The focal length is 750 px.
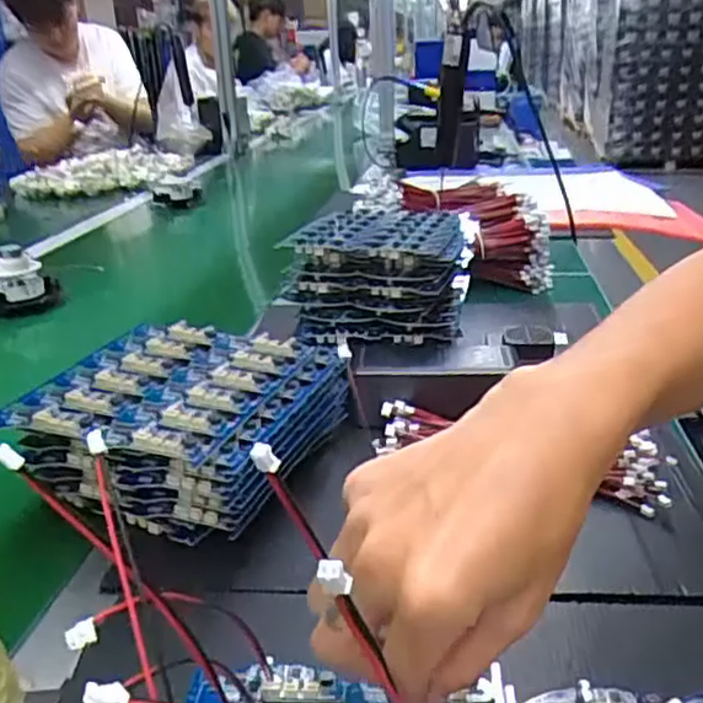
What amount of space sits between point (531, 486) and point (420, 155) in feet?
5.00

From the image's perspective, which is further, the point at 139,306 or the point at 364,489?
the point at 139,306

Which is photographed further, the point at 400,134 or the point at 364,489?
the point at 400,134

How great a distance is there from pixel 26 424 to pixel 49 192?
1.27 meters

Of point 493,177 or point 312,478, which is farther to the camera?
point 493,177

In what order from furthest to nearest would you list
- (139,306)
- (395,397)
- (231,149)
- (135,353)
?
(231,149)
(139,306)
(395,397)
(135,353)

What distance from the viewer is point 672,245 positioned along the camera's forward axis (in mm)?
1164

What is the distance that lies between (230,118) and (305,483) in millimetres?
1775

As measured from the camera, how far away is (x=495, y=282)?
879 millimetres

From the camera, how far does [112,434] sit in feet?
1.33

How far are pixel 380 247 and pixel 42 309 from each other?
0.49 meters

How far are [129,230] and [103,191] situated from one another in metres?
0.20

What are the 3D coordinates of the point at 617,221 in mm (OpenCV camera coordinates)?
(418, -203, 1169)

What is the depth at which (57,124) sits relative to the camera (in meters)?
2.33

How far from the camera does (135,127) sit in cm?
243.8

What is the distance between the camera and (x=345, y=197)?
1.33 m

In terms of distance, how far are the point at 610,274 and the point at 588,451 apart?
0.92 meters

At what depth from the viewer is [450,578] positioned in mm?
243

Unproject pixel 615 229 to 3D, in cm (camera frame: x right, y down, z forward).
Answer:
(40.4, -18.7, 114.2)

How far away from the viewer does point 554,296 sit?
861 millimetres

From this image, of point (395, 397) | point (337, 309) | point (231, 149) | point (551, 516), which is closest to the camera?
point (551, 516)

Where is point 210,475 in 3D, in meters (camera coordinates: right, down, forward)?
(-0.074, 0.065, 0.397)

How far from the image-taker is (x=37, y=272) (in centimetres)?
89.9
